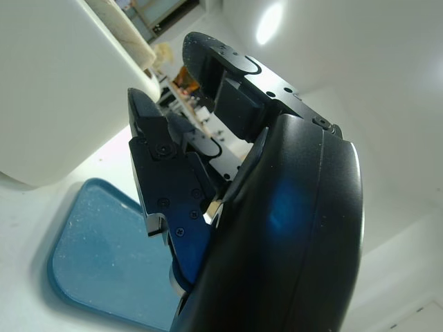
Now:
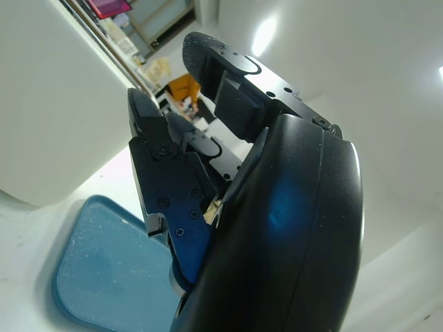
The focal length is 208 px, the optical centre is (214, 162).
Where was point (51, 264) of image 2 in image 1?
[47, 246]
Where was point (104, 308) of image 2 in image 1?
[102, 291]
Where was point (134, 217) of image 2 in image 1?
[133, 202]
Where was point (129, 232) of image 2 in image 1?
[128, 216]
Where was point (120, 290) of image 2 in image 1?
[118, 273]
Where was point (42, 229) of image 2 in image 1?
[38, 210]
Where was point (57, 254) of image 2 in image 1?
[54, 235]
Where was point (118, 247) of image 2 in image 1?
[116, 231]
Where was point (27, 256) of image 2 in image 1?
[22, 237]
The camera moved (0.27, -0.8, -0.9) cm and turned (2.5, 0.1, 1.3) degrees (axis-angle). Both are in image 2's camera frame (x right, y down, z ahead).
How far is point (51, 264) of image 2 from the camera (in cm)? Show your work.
In image 1: (47, 246)
Lens distortion: small
Without the rotation = (47, 246) rotated by (-2.5, -0.1, -1.3) degrees = (45, 261)
Shift in x = 45 - 51 = -6 px, too small to triangulate
Depth by eye ≈ 18.8 cm
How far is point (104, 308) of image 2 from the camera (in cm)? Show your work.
In image 1: (102, 291)
Lens distortion: small
Without the rotation = (102, 291) rotated by (-2.5, -0.1, -1.3) degrees = (101, 307)
Shift in x = 101 - 104 = -3 px, too small to triangulate
Depth by eye ≈ 20.2 cm
